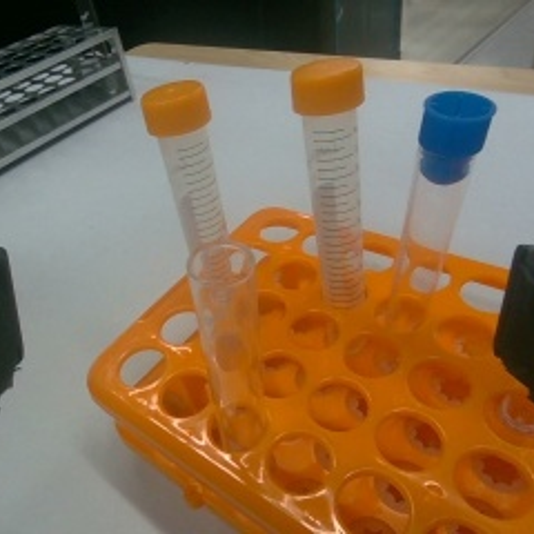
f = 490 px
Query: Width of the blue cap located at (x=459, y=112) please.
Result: Roughly 1.4 centimeters.
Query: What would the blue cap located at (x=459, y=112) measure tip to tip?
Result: About 2.3 centimeters, I think.
